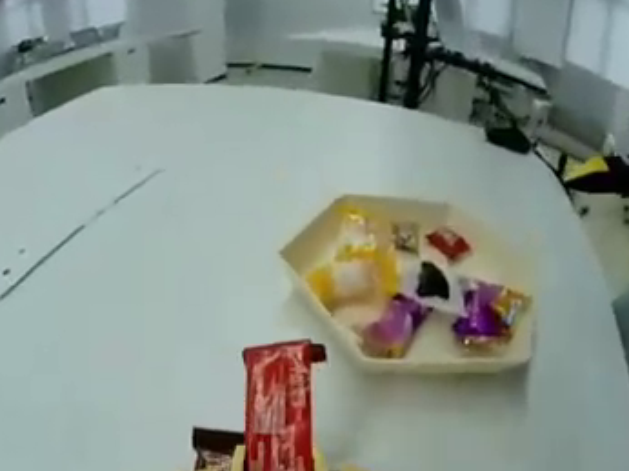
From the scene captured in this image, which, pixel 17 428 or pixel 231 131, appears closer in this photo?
pixel 17 428

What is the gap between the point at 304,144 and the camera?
1.858 feet

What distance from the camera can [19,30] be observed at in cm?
373.1

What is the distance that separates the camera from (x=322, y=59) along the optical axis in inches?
84.71

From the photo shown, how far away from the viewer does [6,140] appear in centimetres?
67.4

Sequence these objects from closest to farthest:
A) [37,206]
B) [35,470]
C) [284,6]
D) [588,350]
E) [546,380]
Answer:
[35,470]
[546,380]
[588,350]
[37,206]
[284,6]

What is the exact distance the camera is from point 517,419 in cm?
21.8

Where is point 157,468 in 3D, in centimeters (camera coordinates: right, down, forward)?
(-8.9, 13.0, 17.5)

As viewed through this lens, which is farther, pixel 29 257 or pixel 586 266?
pixel 586 266

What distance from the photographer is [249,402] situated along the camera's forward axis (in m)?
0.141

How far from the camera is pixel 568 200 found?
0.523 meters

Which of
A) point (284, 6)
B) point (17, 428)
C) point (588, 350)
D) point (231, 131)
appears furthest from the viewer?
point (284, 6)

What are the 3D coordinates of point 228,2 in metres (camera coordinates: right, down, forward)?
(-0.970, -3.024, 4.171)

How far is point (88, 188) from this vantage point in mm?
445

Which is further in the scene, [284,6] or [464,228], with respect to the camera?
[284,6]

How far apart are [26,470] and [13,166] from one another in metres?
0.600

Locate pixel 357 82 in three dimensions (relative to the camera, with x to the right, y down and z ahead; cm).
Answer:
(26.3, -90.4, 213.5)

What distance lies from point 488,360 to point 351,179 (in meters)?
0.307

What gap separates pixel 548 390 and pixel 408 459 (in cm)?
13.4

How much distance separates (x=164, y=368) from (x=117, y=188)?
29.9 cm

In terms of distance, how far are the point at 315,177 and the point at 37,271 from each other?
0.336 meters

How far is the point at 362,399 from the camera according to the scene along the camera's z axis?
0.228m

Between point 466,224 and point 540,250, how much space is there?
0.388 feet
